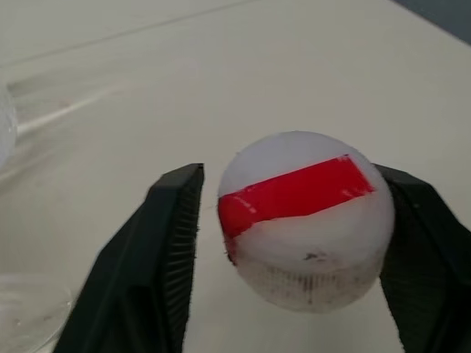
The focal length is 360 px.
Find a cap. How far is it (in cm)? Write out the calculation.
Location: (306, 213)
Opposite edges: (218, 215), (392, 228)
Span in the image = sqrt((392 - 218)^2 + (228 - 215)^2) = 174 px
True span ≈ 3.5 cm
Depth = focal length * true span / span in the image = 360 * 3.5 / 174 = 7.2 cm
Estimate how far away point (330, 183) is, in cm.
7.2
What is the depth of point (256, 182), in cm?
7.6
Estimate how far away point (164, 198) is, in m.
0.074
